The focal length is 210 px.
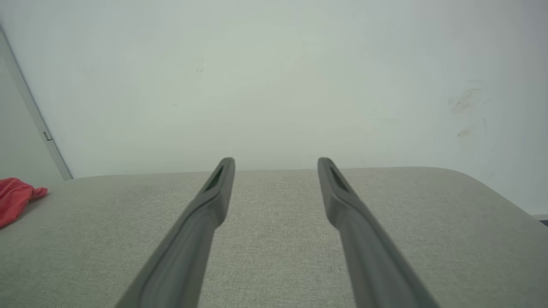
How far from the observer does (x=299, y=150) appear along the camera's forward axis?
654 mm

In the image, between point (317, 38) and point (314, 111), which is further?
point (314, 111)

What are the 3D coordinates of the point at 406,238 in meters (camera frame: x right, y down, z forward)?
(0.180, 0.117, 0.276)

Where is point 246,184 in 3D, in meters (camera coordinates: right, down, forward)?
(-0.056, 0.068, 0.447)

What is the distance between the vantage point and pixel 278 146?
65.7cm

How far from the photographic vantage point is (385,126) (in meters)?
0.594

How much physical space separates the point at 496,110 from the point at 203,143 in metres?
0.859

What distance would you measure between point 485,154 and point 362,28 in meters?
0.516

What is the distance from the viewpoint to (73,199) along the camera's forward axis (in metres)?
0.454

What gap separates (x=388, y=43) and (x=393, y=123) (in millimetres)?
212

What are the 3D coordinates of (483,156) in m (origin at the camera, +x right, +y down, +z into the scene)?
(0.623, 0.014, 0.588)

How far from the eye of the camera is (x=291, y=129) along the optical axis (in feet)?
2.075

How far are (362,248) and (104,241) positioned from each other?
1.311ft

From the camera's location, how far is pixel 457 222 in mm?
296

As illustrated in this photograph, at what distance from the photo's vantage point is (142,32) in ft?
1.917

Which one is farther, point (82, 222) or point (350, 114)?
point (350, 114)

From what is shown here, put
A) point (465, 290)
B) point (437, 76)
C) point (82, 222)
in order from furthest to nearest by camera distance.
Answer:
point (437, 76)
point (82, 222)
point (465, 290)

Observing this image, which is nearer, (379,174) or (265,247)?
(265,247)

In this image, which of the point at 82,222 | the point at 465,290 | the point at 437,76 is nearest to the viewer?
the point at 465,290

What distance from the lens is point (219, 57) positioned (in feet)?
1.916

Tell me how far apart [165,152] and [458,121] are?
0.908m

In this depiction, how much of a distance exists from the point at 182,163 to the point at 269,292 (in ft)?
1.975

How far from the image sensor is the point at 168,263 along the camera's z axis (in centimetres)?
6.0
